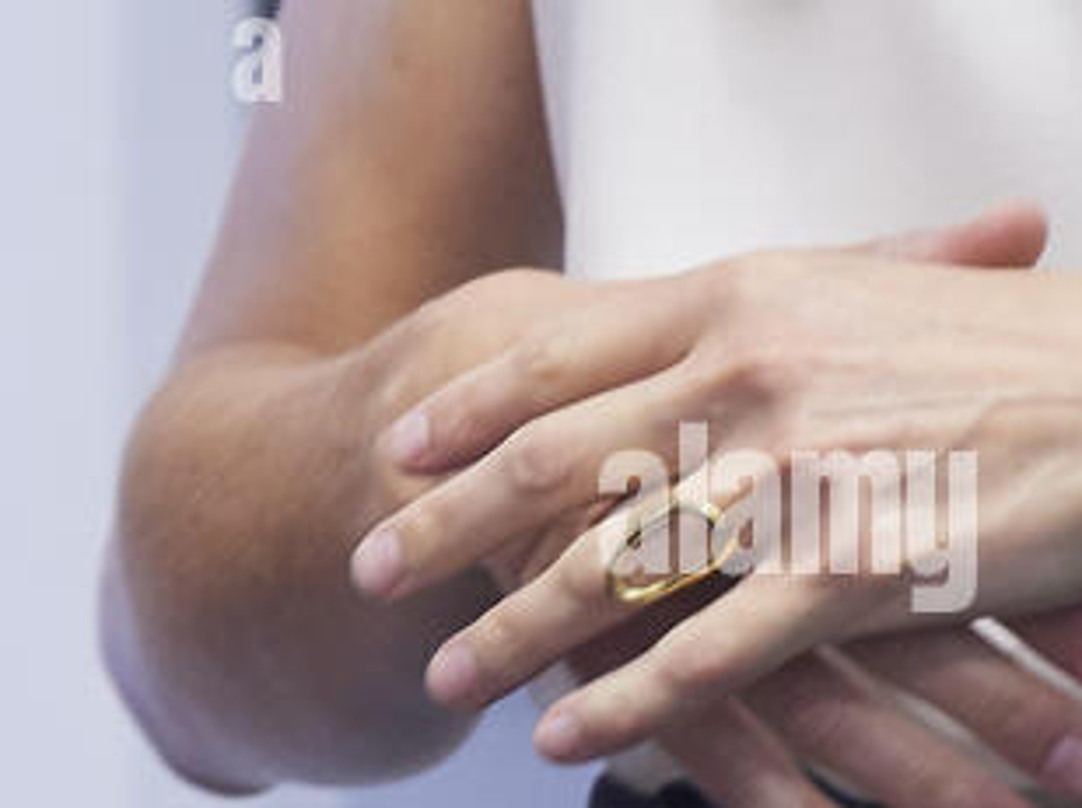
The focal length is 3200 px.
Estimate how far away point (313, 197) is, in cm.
82.1
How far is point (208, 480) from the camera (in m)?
0.77
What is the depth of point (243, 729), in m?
0.81
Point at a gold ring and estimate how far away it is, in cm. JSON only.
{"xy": [681, 575], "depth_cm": 63.8}
